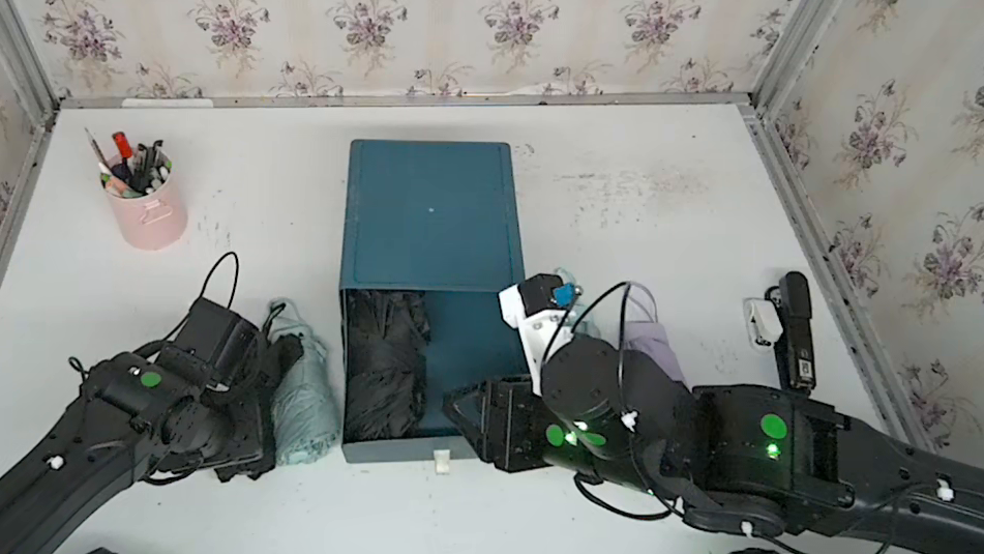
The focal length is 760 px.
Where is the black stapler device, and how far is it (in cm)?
(781, 321), 93.9 cm
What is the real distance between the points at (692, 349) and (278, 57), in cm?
73.6
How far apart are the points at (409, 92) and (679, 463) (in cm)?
86.9
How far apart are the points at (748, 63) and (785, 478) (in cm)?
94.8
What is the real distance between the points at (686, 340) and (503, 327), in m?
0.443
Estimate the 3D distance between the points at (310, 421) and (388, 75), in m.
0.598
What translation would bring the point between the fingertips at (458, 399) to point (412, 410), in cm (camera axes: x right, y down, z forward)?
-3.9, 2.2, 3.9
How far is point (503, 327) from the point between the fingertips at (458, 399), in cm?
9.1
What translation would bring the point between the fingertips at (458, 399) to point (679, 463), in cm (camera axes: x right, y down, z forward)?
11.9, -1.7, -19.1
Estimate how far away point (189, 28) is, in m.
1.161
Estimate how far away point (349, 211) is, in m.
0.814
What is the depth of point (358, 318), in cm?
75.4
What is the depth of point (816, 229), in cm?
113.8
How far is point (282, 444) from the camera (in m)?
0.846
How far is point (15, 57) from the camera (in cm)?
115.9
